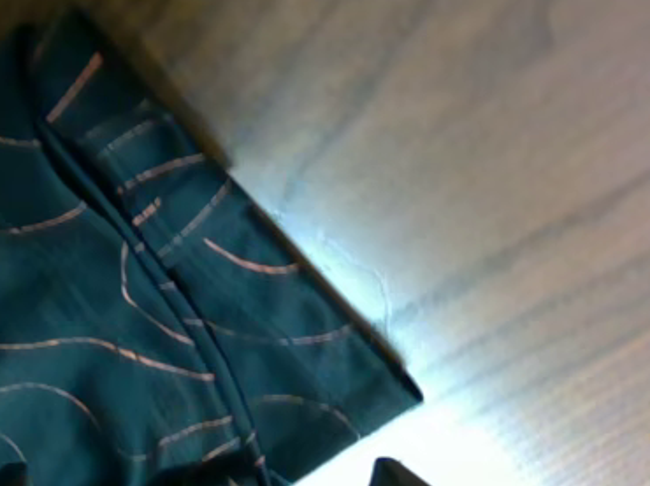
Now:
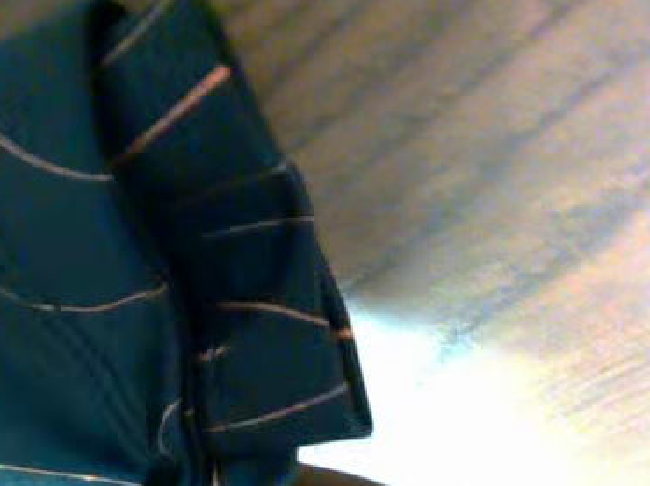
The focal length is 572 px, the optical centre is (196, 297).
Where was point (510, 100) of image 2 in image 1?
[284, 23]
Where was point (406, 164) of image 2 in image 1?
[230, 76]
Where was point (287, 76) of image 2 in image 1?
[142, 35]
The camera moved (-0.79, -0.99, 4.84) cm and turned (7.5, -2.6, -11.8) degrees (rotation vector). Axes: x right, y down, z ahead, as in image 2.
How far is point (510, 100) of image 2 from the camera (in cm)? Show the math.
Match in image 1: (284, 23)
Lens distortion: small
With the camera's turn undone = (284, 23) rotated by (-7.5, 2.6, 11.8) degrees = (350, 132)
Shift in x = 350 − 510 = -160 px
Pixels from centre = 350 − 196 = 154 px
Depth = (focal length × move right − pixels from centre × move ahead) / shift = (572 × (-0.79) − 154 × 4.84) / (-160) = (-451.88 − 745.36) / (-160) = -1197.24 / (-160) = 7.5 cm
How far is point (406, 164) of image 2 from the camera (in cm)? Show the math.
Match in image 1: (230, 76)
Lens distortion: small
With the camera's turn undone = (230, 76) rotated by (-7.5, 2.6, 11.8) degrees = (290, 171)
Shift in x = 290 − 406 = -116 px
Pixels from centre = 290 − 196 = 94 px
Depth = (focal length × move right − pixels from centre × move ahead) / shift = (572 × (-0.79) − 94 × 4.84) / (-116) = (-451.88 − 454.96) / (-116) = -906.84 / (-116) = 7.8 cm
